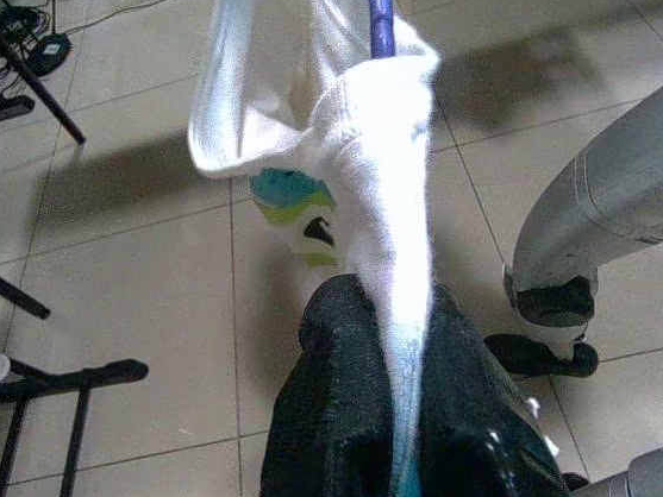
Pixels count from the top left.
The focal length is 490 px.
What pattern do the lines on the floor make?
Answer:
A grid of tiles
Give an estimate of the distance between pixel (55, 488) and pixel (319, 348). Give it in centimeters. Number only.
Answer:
102.9
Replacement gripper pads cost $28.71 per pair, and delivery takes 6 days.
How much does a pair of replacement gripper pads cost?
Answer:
$28.71 per pair
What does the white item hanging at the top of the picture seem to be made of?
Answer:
It seems to be made of soft fabric.
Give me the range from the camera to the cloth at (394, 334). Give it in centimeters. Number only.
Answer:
6.5
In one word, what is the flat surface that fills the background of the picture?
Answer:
Floor
